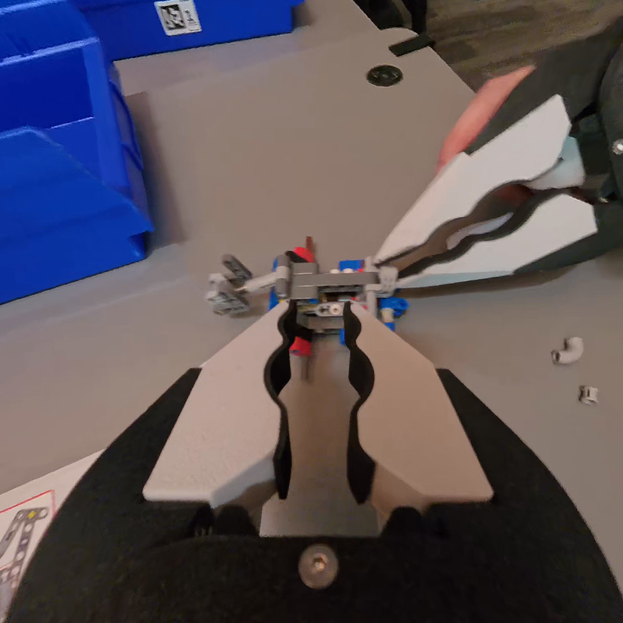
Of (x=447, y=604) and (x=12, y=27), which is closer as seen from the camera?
(x=447, y=604)

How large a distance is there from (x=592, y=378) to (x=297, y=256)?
0.609 ft

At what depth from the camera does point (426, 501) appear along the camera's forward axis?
0.06m

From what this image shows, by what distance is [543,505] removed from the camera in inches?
2.26

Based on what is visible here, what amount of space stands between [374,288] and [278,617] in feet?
0.50

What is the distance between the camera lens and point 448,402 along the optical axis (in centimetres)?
8.1

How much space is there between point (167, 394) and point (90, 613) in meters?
0.05

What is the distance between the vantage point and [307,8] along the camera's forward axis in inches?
19.11

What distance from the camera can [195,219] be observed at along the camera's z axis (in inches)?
10.44

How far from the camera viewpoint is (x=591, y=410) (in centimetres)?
17.3

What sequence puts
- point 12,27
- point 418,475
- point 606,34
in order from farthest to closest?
point 12,27 → point 606,34 → point 418,475

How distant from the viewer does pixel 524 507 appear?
0.06 meters

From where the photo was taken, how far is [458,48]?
67.65 inches

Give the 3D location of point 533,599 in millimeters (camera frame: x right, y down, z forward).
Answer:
(32, 41, 42)

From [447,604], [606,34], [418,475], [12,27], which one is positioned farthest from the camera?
[12,27]

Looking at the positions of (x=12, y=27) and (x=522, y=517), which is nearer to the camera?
(x=522, y=517)

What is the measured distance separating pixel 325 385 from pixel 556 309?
155mm

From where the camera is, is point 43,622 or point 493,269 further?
point 493,269

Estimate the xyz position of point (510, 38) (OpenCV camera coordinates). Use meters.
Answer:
(0.999, -1.341, 1.735)

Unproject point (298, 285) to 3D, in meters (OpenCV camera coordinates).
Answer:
(-0.006, -0.013, 0.180)

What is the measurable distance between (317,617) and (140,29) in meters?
0.57

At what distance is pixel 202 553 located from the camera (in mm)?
49

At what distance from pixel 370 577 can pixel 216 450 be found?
40 millimetres
